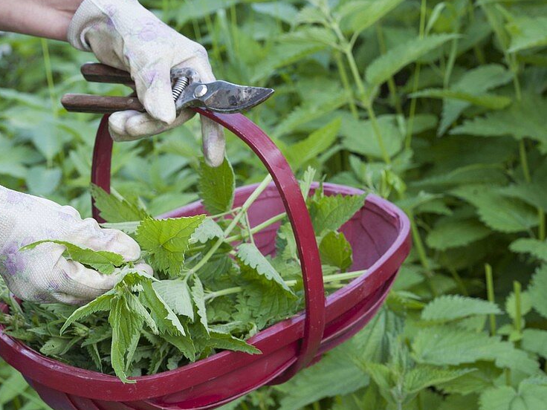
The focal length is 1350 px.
how far away is the red basket at (274, 342) from the camera in this shot
Give it in cm. Round it. Say it as you would aloud. one hundred thirty-two centimetres
Let me know the length of the pruning shears at (180, 93). Give it in cm. Round it. Say it as you would aloud. twenty-two centimetres
